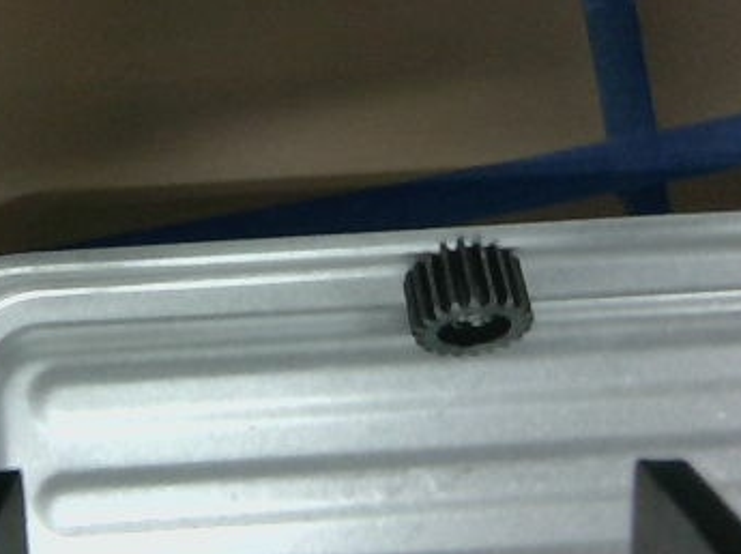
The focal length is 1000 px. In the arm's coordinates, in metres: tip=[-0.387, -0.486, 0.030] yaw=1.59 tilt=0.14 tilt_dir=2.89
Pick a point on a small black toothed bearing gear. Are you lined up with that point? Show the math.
Small black toothed bearing gear: at (467, 290)
Going straight down, the gripper lands at: (306, 437)
Error right in the image ~ 0.028 m
Error up in the image ~ 0.029 m
Image right, in the arm's axes = (cos(yaw), sin(yaw)) = (cos(1.59), sin(1.59)) = (-0.019, 1.000)
Image up, in the arm's axes = (-sin(yaw), cos(yaw)) = (-1.000, -0.019)
Move = error right * image right + error up * image up = 0.028 * (-0.019, 1.000) + 0.029 * (-1.000, -0.019) = (-0.030, 0.027) m
Target = tip + move = (-0.387, -0.486) + (-0.030, 0.027) = (-0.417, -0.459) m
Distance to move = sqrt((-0.030)**2 + 0.027**2) = 0.040 m
Lined up (within 0.02 m)? 0.040 >= 0.02, so no
